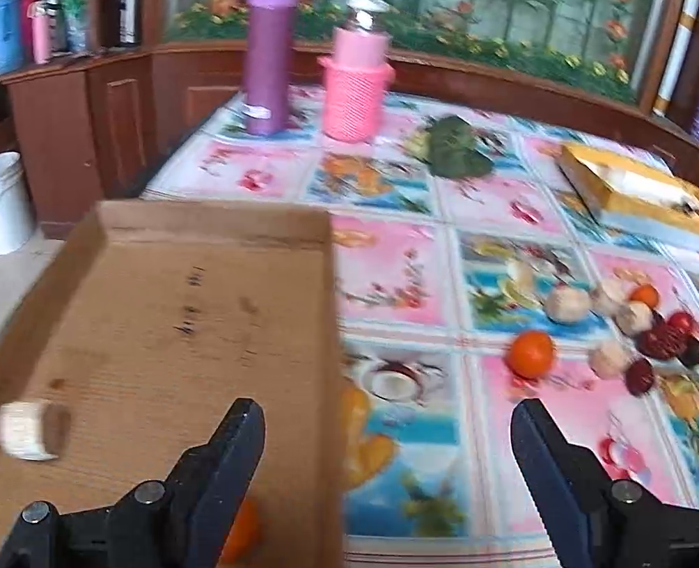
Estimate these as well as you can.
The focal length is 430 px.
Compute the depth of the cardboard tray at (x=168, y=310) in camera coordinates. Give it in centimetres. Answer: Its depth is about 27.8 centimetres.
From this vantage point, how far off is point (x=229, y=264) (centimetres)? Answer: That's 32.3 centimetres.
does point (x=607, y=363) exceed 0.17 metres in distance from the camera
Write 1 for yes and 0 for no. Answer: 1
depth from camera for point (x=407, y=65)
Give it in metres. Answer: Roughly 1.221 metres from the viewpoint.
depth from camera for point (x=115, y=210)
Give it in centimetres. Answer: Roughly 31.9 centimetres.
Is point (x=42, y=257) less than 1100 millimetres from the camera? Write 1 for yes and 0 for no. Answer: 0
